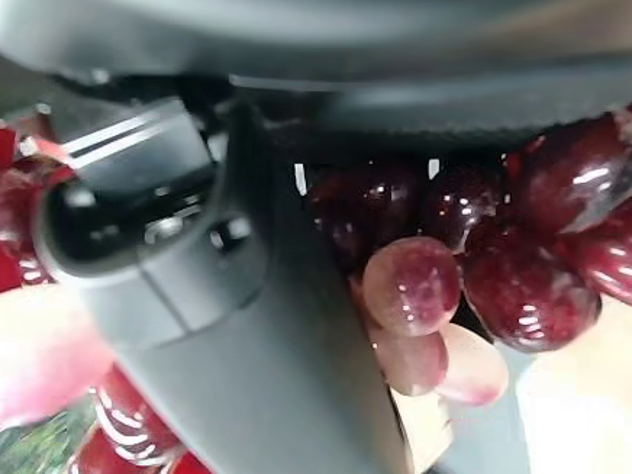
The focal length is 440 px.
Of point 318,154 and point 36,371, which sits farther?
point 318,154

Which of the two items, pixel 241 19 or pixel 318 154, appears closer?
pixel 241 19

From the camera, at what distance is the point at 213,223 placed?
0.169 ft

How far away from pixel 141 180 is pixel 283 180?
1.8 cm

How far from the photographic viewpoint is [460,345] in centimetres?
10.3

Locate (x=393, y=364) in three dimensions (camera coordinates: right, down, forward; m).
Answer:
(0.017, 0.028, 0.091)

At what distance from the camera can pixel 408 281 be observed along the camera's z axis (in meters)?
0.079

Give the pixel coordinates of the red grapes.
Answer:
(577, 252)

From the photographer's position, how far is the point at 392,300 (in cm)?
8.0

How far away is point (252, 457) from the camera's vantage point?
6.8 centimetres

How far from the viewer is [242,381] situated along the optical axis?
0.061 metres

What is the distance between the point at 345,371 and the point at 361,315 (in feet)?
0.067

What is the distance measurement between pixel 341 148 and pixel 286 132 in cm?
1.8

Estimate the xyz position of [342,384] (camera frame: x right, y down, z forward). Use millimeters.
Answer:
(4, 24, 68)

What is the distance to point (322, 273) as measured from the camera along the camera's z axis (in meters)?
0.067

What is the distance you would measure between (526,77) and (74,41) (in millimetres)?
49

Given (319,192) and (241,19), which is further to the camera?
(319,192)

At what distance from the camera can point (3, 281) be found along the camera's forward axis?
96 millimetres
